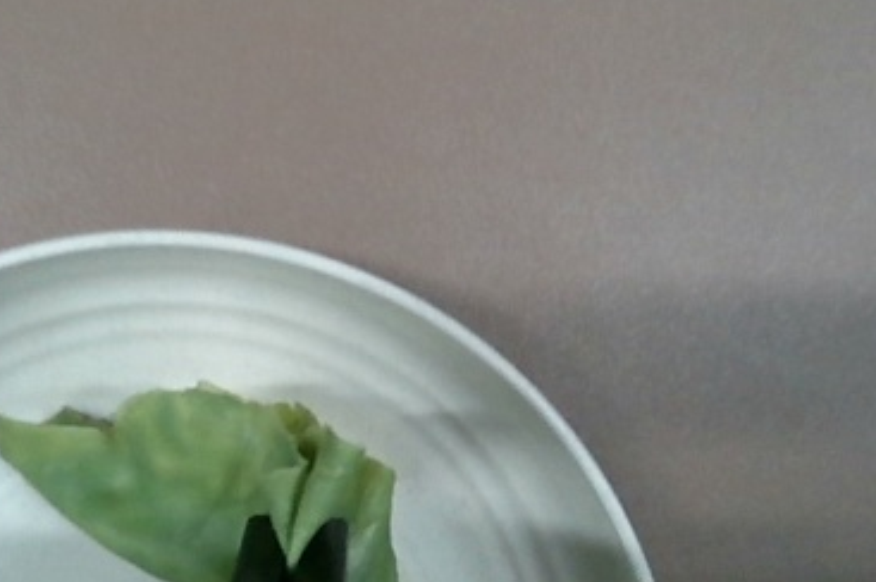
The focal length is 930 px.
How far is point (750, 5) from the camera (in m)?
0.212
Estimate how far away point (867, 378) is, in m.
0.209
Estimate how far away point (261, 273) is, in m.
0.176
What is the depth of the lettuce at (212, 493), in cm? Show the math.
Physical size: about 6.9 cm
Edges: (28, 483), (393, 504)
Size in pixels = sqrt((393 - 28)^2 + (504 - 483)^2) = 366 px
Depth = focal length * physical size / size in pixels = 930 * 6.9 / 366 = 17.5 cm
